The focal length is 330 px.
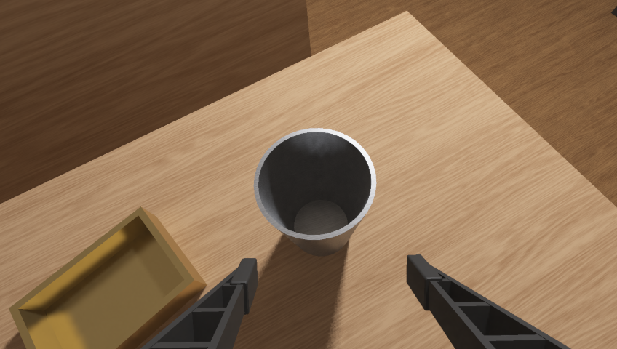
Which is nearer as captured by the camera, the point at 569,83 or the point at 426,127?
the point at 426,127

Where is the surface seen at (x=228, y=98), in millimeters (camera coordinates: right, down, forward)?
(-93, -88, 383)

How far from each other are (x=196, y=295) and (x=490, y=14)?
1.908m

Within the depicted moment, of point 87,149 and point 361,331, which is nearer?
point 361,331

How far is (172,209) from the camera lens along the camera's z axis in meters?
0.328

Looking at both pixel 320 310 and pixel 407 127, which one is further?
pixel 407 127

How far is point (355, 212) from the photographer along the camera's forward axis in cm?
26.6

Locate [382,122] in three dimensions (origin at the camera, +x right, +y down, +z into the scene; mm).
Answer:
(79, -55, 353)

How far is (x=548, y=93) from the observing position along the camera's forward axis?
1.419 m

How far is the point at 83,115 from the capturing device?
26.64 inches

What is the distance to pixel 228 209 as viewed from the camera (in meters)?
0.323

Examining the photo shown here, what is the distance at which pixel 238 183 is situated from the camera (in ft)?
1.098

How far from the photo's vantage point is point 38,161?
71.2cm

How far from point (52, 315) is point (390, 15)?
1804mm

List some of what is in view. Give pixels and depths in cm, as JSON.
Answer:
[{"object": "tray", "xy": [110, 291], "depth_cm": 29.5}, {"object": "cup", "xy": [315, 188], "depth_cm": 29.8}]

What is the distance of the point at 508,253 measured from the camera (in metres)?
0.286

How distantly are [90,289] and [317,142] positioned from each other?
0.245 meters

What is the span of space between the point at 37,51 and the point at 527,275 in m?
0.739
